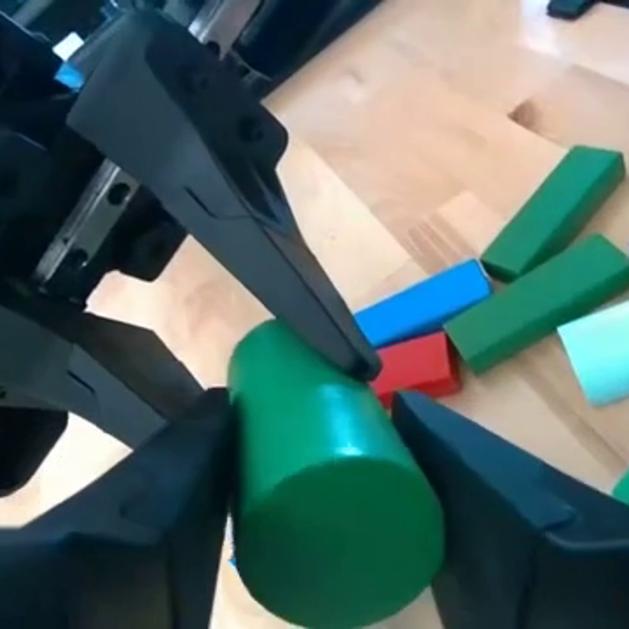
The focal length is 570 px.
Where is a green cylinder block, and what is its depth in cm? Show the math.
Position in the image: (339, 512)
Endpoints: (239, 477), (419, 470)
Span in pixels = sqrt((419 - 239)^2 + (477 - 470)^2) = 180 px
True span: about 2.5 cm
Depth = focal length * true span / span in pixels = 570 * 2.5 / 180 = 7.9 cm
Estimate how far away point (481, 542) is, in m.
0.07
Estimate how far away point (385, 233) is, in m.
0.33
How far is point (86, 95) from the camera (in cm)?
11.2
